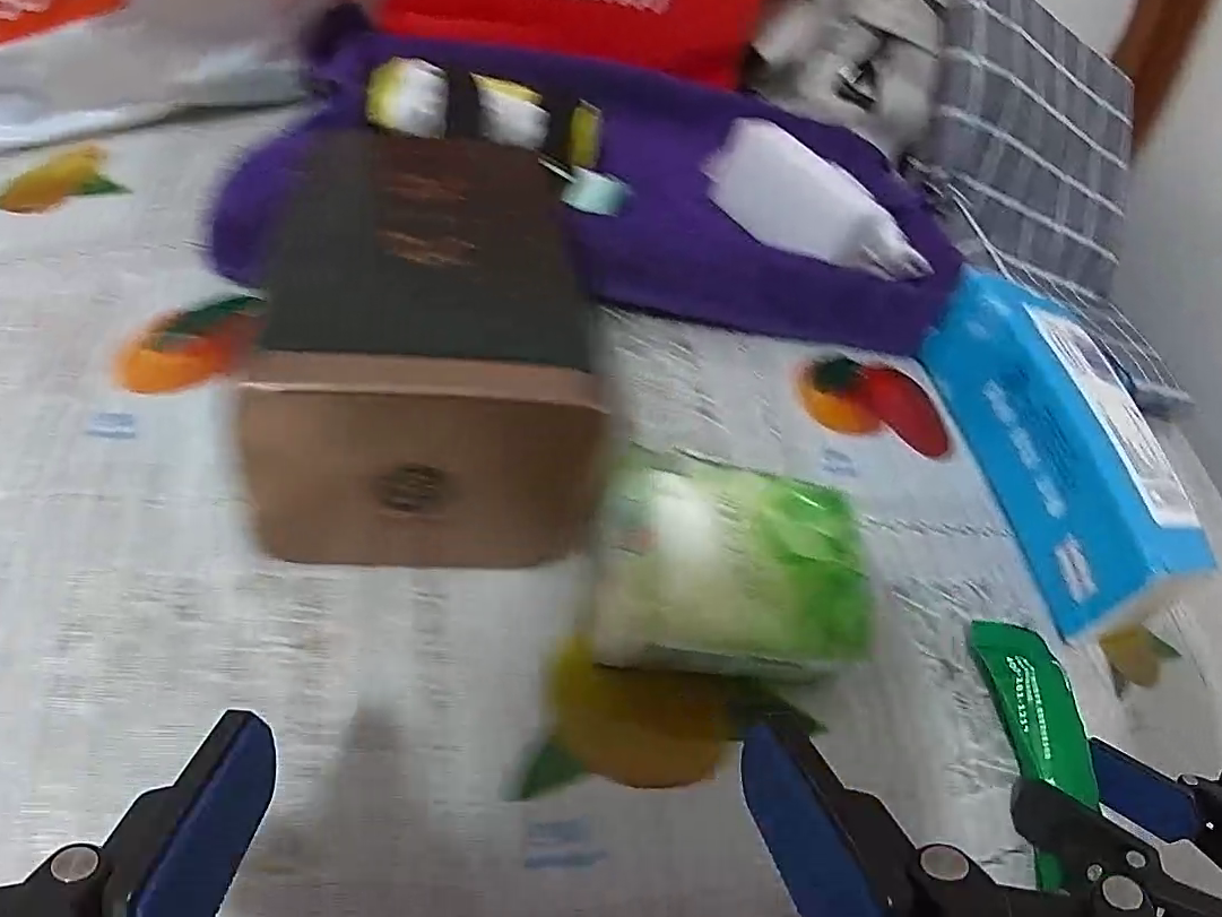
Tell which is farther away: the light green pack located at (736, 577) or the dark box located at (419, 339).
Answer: the light green pack
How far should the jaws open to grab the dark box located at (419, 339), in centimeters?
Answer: 6.9 cm
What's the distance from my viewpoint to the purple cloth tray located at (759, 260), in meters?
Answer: 0.238 m
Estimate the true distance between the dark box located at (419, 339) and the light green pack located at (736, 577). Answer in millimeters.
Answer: 96 mm
